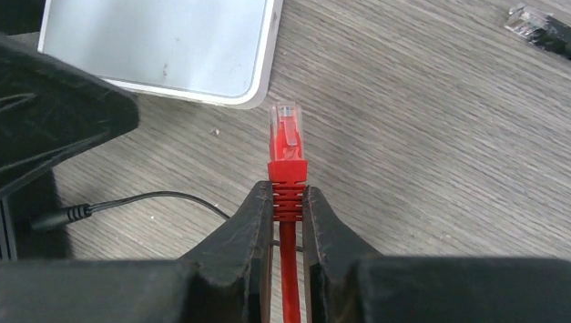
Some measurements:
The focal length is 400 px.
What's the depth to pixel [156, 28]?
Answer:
16.9 cm
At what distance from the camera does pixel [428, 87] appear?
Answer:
17.8 cm
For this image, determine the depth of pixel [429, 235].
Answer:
18.0 cm
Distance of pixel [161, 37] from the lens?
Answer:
16.9 cm
